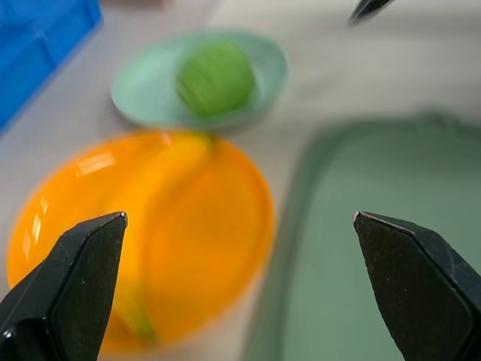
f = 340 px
The breadth of the green fruit seen at (216, 79) is about 7.2 cm.
